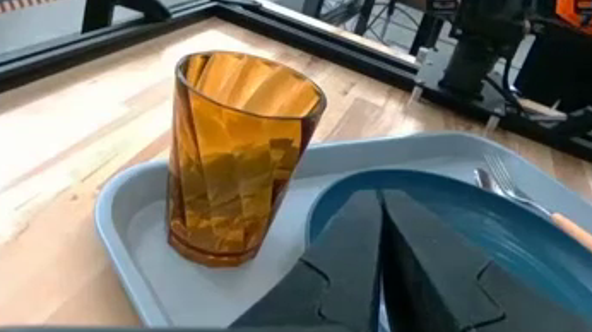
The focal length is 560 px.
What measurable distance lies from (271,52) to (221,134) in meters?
0.46

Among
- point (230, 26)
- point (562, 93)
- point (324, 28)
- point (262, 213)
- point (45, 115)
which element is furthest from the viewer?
point (562, 93)

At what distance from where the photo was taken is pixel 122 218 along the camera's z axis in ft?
1.18

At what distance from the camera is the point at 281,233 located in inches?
15.94

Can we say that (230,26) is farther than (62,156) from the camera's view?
Yes

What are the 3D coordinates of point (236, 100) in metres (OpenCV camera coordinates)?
(-0.037, -0.043, 0.357)

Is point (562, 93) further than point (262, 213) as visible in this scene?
Yes

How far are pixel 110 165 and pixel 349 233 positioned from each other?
0.37 meters

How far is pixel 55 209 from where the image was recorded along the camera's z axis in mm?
367

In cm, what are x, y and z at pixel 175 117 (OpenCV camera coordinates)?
(-6.7, -2.8, 31.6)

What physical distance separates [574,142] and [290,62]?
1.288ft

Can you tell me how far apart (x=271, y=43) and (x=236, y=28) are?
0.06m

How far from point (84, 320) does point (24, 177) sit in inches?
5.26

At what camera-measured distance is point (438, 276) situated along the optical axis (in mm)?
71

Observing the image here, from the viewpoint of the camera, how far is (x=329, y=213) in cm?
40.9

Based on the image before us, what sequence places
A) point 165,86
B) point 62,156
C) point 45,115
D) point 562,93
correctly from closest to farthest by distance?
point 62,156, point 45,115, point 165,86, point 562,93

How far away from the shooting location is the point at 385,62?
0.80m

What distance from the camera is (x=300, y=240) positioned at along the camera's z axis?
15.89 inches

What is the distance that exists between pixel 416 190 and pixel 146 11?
39.2 cm

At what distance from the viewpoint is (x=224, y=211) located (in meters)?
0.33

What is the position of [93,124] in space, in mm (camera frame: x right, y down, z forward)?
(-166, -35, 465)

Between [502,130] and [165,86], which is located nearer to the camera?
[165,86]

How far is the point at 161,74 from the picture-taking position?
584mm
